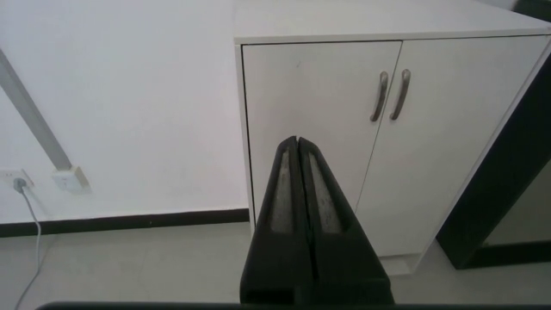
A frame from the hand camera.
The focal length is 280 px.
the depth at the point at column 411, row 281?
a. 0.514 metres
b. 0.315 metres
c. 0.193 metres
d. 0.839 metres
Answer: d
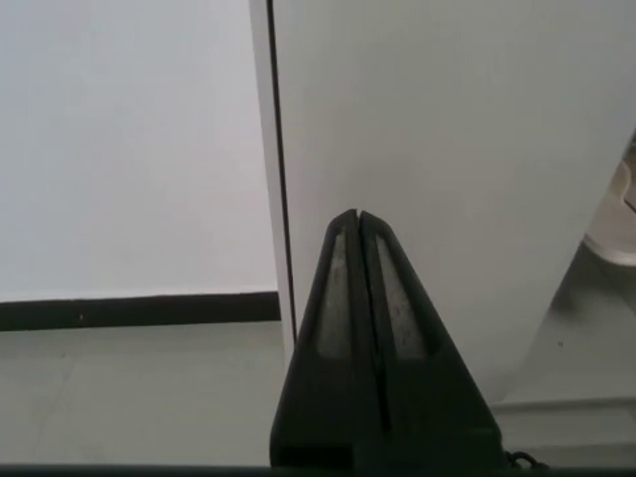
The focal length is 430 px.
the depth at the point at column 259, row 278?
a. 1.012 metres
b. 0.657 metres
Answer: b
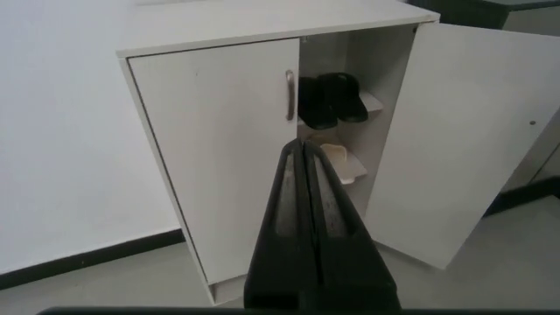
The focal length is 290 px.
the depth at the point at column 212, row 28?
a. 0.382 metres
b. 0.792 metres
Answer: a
